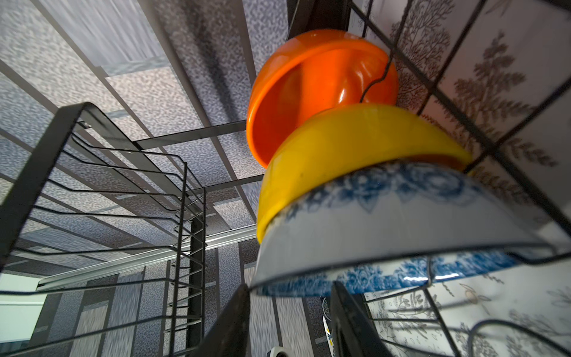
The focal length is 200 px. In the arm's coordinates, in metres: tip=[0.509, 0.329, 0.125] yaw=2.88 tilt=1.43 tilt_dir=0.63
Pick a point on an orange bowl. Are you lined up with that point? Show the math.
Orange bowl: at (316, 76)
Where the gripper would land if lowered straight down: (503, 240)
Gap right in the picture ~ -0.130 m
Gap up in the picture ~ -0.033 m (measured parallel to the ground, though from here the point appears above the landing spot)
Picture right, in the arm's axes = (cos(yaw), sin(yaw)) = (cos(2.88), sin(2.88)) = (-0.966, 0.259)
Picture up, in the arm's axes = (-sin(yaw), cos(yaw)) = (-0.259, -0.966)
Move = gap right * picture right + gap up * picture up = -0.130 * (-0.966, 0.259) + (-0.033) * (-0.259, -0.966) = (0.134, -0.002) m
New position = tip + move = (0.509, 0.329) + (0.134, -0.002) = (0.643, 0.327) m
Distance to move = sqrt(0.134**2 + (-0.002)**2) = 0.134 m
Lined up (within 0.02 m)? 0.134 >= 0.02, so no
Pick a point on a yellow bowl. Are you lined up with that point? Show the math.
Yellow bowl: at (349, 138)
Where the gripper would land if lowered straight down: (503, 240)
Gap right in the picture ~ -0.053 m
Gap up in the picture ~ 0.033 m
Picture right, in the arm's axes = (cos(yaw), sin(yaw)) = (cos(2.88), sin(2.88)) = (-0.966, 0.259)
Picture up, in the arm's axes = (-sin(yaw), cos(yaw)) = (-0.259, -0.966)
Move = gap right * picture right + gap up * picture up = -0.053 * (-0.966, 0.259) + 0.033 * (-0.259, -0.966) = (0.043, -0.046) m
New position = tip + move = (0.509, 0.329) + (0.043, -0.046) = (0.552, 0.283) m
Distance to move = sqrt(0.043**2 + (-0.046)**2) = 0.063 m
Lined up (within 0.02 m)? 0.063 >= 0.02, so no
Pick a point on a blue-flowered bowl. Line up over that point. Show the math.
Blue-flowered bowl: at (361, 233)
Where the gripper would land if lowered straight down: (503, 240)
Gap right in the picture ~ -0.022 m
Gap up in the picture ~ 0.049 m
Picture right, in the arm's axes = (cos(yaw), sin(yaw)) = (cos(2.88), sin(2.88)) = (-0.966, 0.259)
Picture up, in the arm's axes = (-sin(yaw), cos(yaw)) = (-0.259, -0.966)
Move = gap right * picture right + gap up * picture up = -0.022 * (-0.966, 0.259) + 0.049 * (-0.259, -0.966) = (0.009, -0.053) m
New position = tip + move = (0.509, 0.329) + (0.009, -0.053) = (0.518, 0.276) m
Distance to move = sqrt(0.009**2 + (-0.053)**2) = 0.054 m
Lined up to begin with (within 0.02 m)? 0.054 >= 0.02, so no
